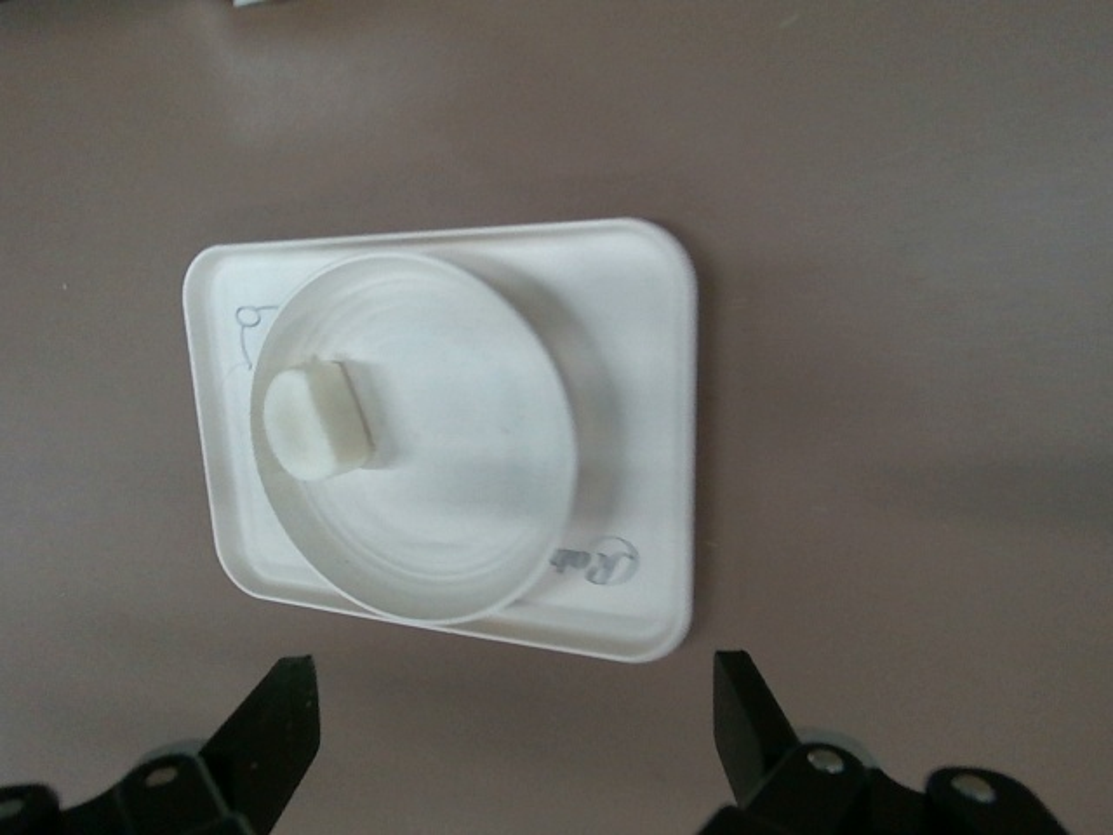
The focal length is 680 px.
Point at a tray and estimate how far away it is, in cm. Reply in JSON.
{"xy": [653, 435], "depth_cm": 32.6}
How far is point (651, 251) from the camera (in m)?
0.309
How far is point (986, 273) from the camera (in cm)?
26.7
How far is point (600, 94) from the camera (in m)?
0.306
